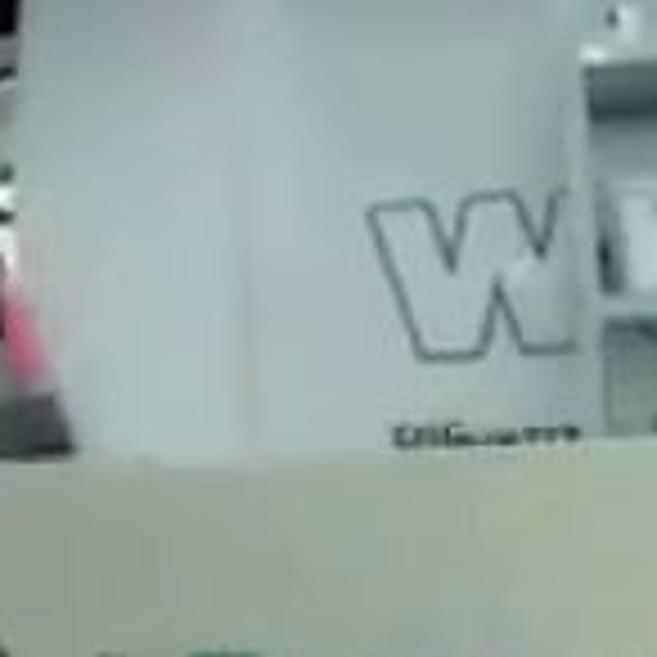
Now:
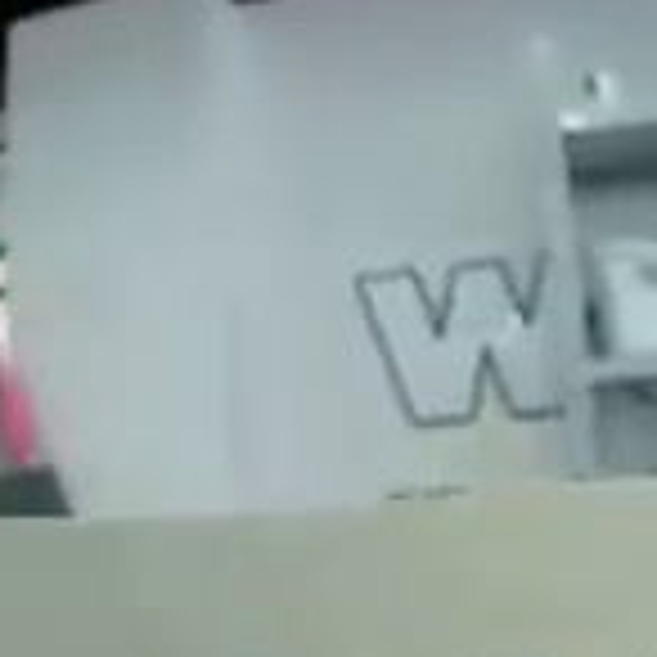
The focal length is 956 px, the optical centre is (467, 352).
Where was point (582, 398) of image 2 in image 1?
[594, 335]
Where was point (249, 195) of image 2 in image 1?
[263, 122]
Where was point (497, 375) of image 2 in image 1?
[507, 310]
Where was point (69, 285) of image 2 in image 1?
[79, 213]
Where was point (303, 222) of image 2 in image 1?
[317, 150]
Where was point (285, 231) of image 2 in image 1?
[299, 159]
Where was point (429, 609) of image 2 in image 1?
[430, 579]
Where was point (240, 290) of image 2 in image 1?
[252, 217]
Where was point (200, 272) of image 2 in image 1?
[211, 198]
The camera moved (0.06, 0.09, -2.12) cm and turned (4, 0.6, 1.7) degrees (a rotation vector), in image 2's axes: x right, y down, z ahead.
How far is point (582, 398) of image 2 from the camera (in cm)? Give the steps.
In image 1: (594, 335)
Lens distortion: small
Corrected for the turn = (594, 335) rotated by (-4, -0.6, -1.7) degrees = (584, 398)
Disparity in x = 584 − 582 = 2 px, too small to triangulate
Estimated depth ≈ 202.6 cm
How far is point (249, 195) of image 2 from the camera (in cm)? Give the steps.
In image 1: (263, 122)
Lens distortion: too large to triangulate
Estimated depth ≈ 279.2 cm
